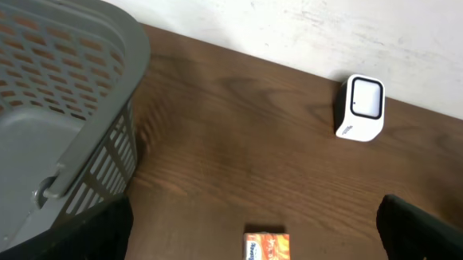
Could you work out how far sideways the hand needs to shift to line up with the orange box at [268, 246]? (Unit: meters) Probably 0.024 meters right.
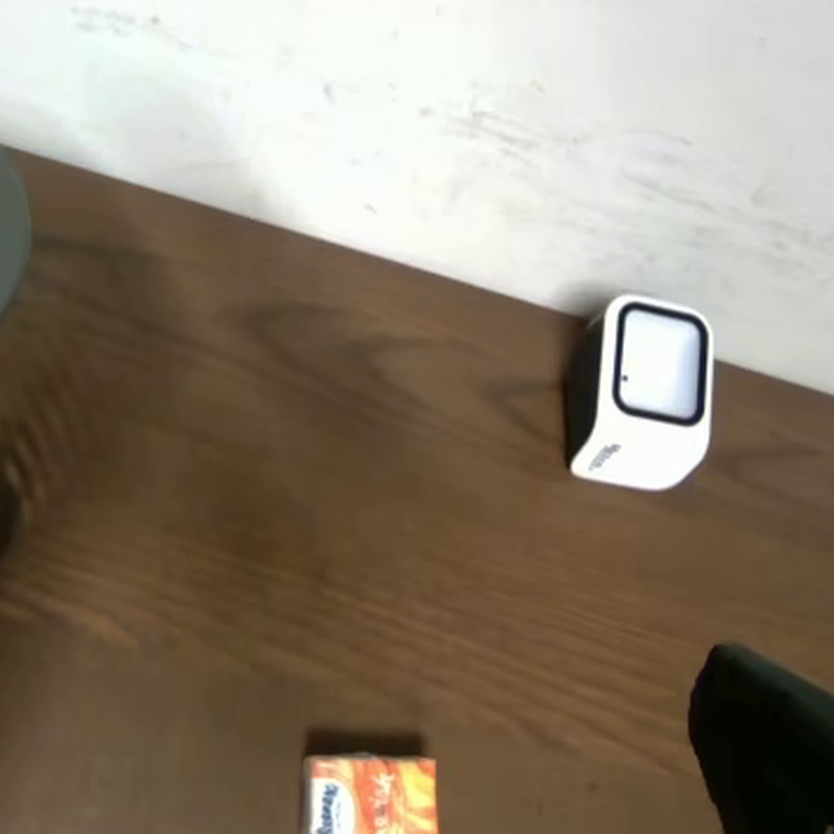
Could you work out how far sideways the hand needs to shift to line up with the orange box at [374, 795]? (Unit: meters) Probably 0.024 meters right.
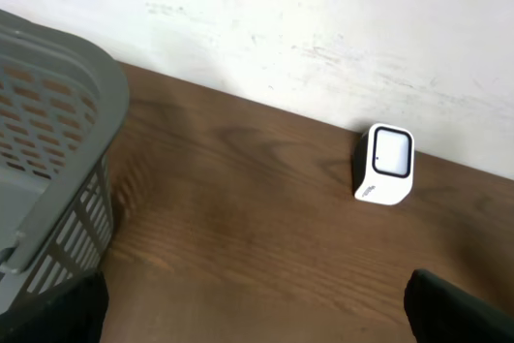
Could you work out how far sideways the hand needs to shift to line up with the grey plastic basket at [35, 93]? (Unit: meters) Probably 0.234 meters left.
